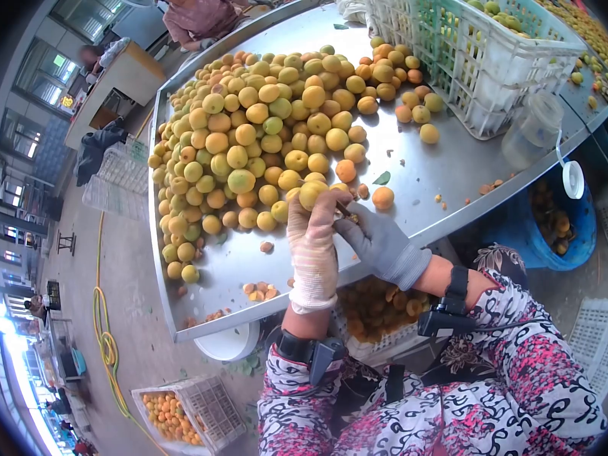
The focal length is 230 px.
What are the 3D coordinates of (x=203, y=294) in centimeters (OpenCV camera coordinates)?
(-24.1, 15.9, 50.4)

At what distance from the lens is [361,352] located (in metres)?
0.544

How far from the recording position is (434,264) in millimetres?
237

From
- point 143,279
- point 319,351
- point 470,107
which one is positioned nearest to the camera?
point 319,351

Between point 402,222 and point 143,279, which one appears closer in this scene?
point 402,222

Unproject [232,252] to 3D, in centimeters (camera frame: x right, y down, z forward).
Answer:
(-15.8, 5.3, 49.8)

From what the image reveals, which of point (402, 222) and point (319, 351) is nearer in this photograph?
point (319, 351)

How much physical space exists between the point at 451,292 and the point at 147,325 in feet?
4.825

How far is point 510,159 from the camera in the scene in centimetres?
31.3

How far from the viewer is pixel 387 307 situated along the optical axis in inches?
23.27

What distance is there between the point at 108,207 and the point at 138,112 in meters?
1.427

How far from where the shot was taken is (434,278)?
233mm

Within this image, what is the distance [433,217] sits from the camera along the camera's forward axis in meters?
0.371

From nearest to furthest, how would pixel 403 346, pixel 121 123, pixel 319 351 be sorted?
pixel 319 351, pixel 403 346, pixel 121 123

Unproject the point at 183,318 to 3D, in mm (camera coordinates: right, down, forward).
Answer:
(-310, 229, 505)

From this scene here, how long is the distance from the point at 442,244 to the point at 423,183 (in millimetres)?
189

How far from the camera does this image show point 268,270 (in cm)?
46.6

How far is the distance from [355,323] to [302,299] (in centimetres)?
41.4

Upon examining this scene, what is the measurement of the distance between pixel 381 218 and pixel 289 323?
0.174 meters

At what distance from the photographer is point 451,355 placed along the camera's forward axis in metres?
0.294

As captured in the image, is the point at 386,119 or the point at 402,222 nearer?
the point at 402,222

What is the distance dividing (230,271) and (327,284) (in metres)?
0.294

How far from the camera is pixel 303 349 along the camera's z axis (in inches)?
10.68
